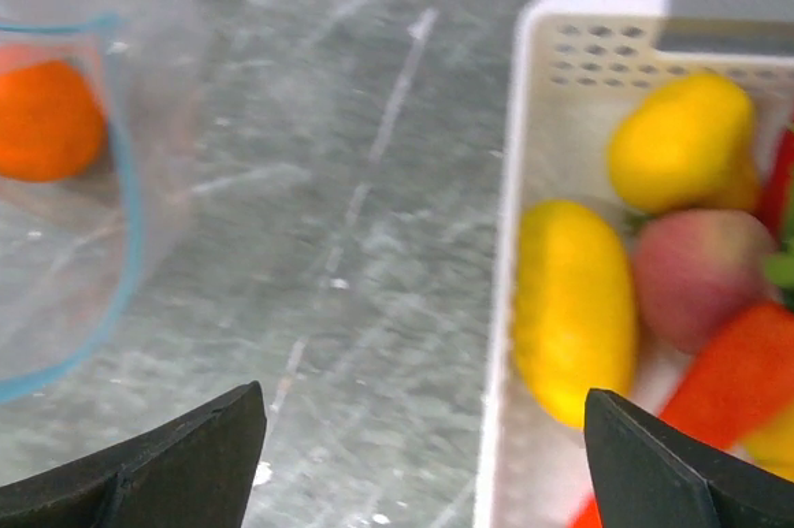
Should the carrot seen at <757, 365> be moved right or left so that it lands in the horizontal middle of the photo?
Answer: Left.
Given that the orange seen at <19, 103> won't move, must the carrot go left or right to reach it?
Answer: Left.
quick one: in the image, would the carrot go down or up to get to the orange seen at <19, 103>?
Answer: Up.
